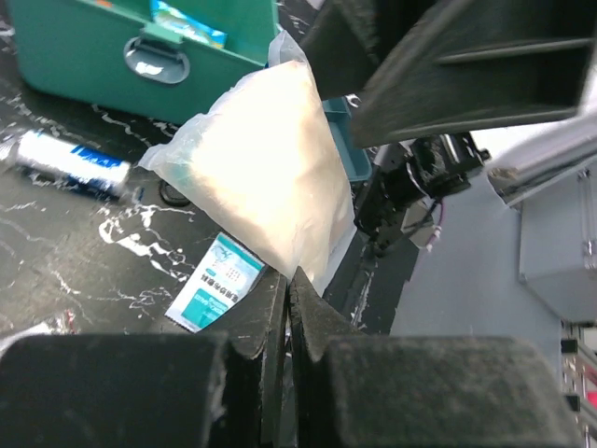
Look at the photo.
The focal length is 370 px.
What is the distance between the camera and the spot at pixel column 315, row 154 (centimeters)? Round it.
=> It's roughly 14 cm from the lens.
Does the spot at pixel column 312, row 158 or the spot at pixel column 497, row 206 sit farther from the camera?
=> The spot at pixel column 497, row 206 is the farther one.
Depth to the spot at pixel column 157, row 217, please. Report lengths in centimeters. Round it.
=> Looks like 36 cm.
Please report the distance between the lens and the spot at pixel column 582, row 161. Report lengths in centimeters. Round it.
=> About 68 cm.
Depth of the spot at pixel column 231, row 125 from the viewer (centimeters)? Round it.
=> Looks like 12 cm.
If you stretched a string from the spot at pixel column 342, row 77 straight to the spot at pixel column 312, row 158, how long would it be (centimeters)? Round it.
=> 8 cm
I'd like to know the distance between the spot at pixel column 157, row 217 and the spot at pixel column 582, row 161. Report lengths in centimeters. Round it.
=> Best guess: 76 cm.
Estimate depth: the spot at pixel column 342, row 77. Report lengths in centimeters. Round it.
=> I'd say 19 cm.
